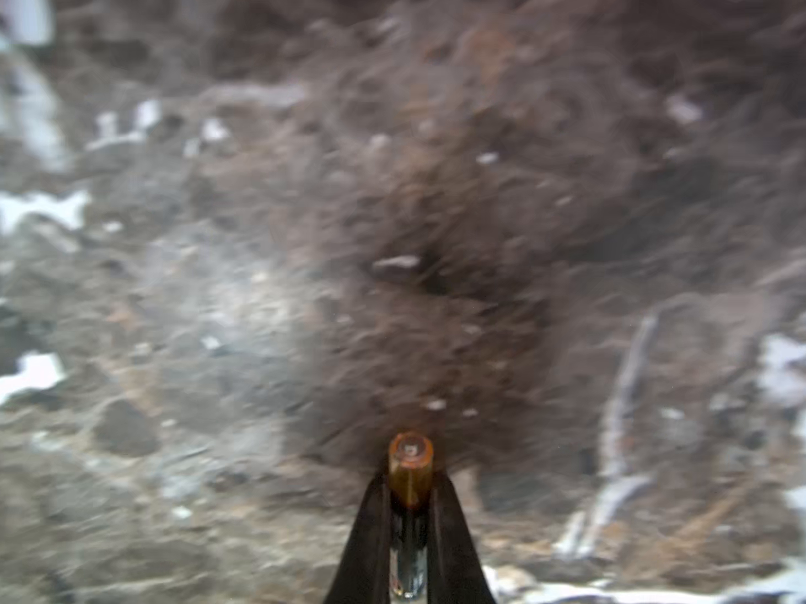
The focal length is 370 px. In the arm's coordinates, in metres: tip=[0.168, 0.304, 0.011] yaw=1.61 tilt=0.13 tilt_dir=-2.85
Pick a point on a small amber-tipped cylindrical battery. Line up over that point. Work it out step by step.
Small amber-tipped cylindrical battery: pixel (411, 459)
Spot straight below the gripper: (402, 498)
Gap right in the image ≈ 0.002 m
Gap up in the image ≈ 0.015 m
Image right, in the arm's axes = (cos(yaw), sin(yaw)) = (cos(1.61), sin(1.61)) = (-0.039, 0.999)
Image up, in the arm's axes = (-sin(yaw), cos(yaw)) = (-0.999, -0.039)
Move = gap right × image right + gap up × image up = 0.002 × (-0.039, 0.999) + 0.015 × (-0.999, -0.039) = (-0.015, 0.001) m
Target = tip + move = (0.168, 0.304) + (-0.015, 0.001) = (0.153, 0.305) m
Length of the move = √((-0.015)² + 0.001²) = 0.015 m
Lined up before moving (within 0.02 m)? 0.015 < 0.02, so yes
